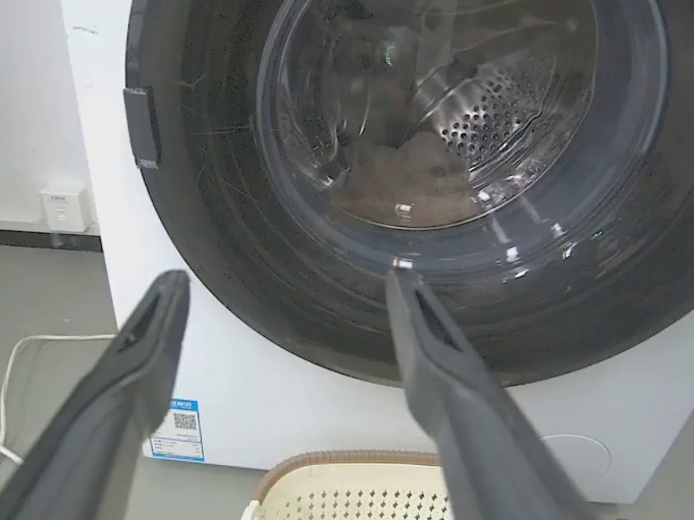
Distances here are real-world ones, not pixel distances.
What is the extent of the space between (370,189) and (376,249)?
2.31 inches

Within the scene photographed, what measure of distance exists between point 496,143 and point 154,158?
0.964 ft

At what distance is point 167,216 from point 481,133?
28.2 centimetres

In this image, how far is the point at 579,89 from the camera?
424mm

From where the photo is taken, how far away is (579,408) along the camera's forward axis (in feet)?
1.80

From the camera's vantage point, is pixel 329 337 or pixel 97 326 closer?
pixel 329 337

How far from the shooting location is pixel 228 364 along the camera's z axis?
0.53 meters

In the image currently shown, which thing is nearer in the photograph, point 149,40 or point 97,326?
point 149,40

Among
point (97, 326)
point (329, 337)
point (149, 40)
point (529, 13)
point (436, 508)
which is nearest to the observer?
point (149, 40)

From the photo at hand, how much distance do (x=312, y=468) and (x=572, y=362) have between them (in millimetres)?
263

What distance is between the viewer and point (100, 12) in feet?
1.17

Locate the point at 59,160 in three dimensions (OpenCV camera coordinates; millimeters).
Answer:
(-619, -215, 1011)

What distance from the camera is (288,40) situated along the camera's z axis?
38.8cm

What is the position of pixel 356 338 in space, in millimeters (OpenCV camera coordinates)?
(8, 72, 456)

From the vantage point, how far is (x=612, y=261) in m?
0.42

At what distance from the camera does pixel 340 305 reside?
45.1 centimetres

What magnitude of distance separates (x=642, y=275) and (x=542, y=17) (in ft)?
0.71

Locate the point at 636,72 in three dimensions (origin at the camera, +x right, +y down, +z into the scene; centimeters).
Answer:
(22.0, -14.3, 39.6)

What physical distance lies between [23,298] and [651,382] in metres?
1.05

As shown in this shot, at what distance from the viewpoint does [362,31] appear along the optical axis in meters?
0.40

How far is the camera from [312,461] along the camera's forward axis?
497 millimetres

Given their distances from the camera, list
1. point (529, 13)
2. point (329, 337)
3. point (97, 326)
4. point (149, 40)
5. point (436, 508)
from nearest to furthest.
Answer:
1. point (149, 40)
2. point (529, 13)
3. point (329, 337)
4. point (436, 508)
5. point (97, 326)

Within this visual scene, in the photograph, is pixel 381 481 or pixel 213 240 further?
pixel 381 481
